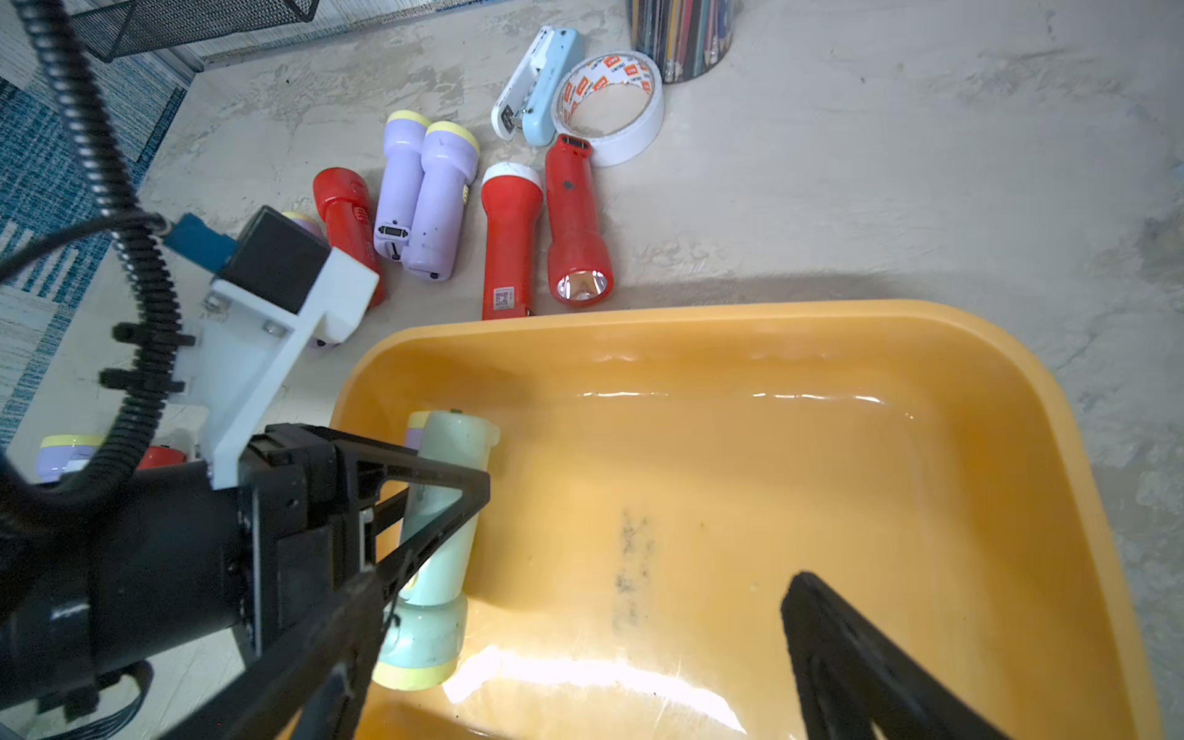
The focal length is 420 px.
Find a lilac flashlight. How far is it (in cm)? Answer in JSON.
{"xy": [450, 145], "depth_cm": 34.5}
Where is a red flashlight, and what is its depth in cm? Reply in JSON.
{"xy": [577, 258], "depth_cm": 28.3}
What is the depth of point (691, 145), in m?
0.328
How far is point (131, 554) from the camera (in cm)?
12.5
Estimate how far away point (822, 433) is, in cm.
24.1
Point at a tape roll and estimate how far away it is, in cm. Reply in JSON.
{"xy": [618, 68], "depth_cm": 35.4}
